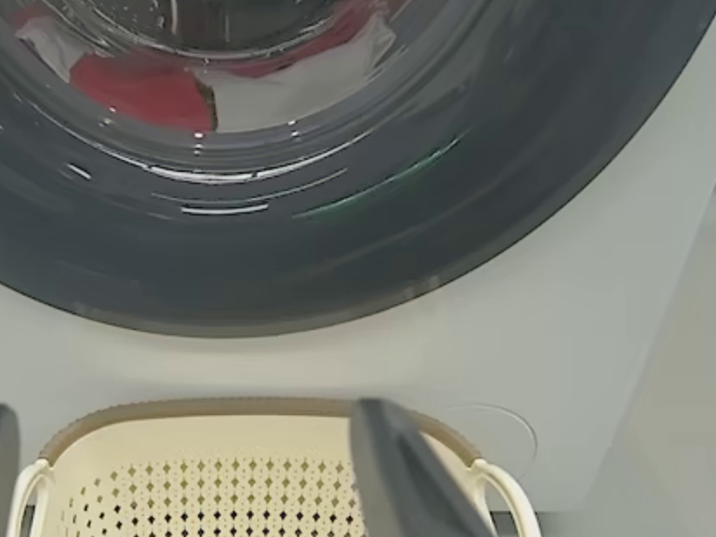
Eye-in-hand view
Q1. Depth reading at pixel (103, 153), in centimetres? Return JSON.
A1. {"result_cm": 47.6}

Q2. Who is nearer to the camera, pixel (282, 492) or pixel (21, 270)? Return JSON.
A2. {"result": "pixel (21, 270)"}

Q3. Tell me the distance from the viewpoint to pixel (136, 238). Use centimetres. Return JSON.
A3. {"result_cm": 48.3}

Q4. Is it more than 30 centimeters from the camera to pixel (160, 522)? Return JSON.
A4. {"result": true}

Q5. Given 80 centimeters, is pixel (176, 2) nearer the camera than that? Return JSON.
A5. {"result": true}

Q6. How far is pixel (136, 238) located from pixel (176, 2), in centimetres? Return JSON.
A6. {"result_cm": 14.4}

